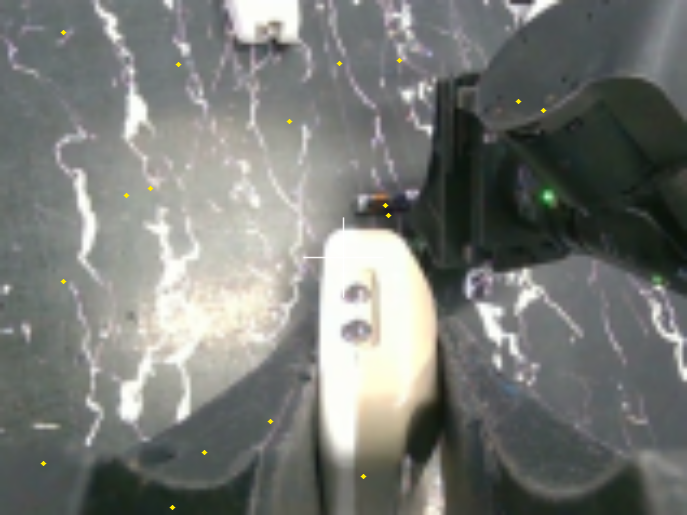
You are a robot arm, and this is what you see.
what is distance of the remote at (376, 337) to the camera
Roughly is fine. 11 cm
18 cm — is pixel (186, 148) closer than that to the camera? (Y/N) N
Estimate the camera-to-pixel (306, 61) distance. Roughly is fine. 43 cm
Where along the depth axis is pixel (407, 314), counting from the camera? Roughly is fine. 12 cm
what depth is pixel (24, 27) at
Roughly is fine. 39 cm
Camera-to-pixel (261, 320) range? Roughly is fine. 39 cm
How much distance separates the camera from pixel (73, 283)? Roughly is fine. 37 cm
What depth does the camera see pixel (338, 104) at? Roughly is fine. 43 cm
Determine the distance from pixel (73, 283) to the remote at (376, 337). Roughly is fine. 29 cm
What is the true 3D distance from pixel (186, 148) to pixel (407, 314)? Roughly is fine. 31 cm
